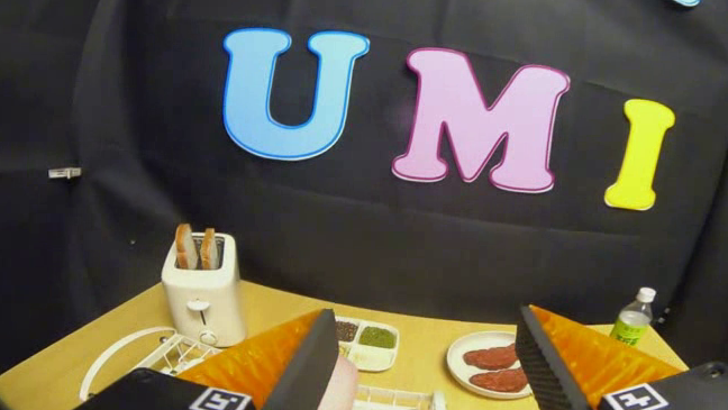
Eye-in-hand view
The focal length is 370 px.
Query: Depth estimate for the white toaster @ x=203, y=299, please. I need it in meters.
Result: I'd estimate 0.532m.
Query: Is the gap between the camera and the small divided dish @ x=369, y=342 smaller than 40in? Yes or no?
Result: Yes
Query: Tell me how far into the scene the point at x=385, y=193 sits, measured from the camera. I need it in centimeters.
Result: That's 77.7cm.
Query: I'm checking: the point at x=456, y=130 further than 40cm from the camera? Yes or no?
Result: Yes
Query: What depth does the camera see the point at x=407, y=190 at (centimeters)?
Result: Roughly 77.1cm.
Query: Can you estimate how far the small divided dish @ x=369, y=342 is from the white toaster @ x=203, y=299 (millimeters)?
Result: Looks like 302mm.
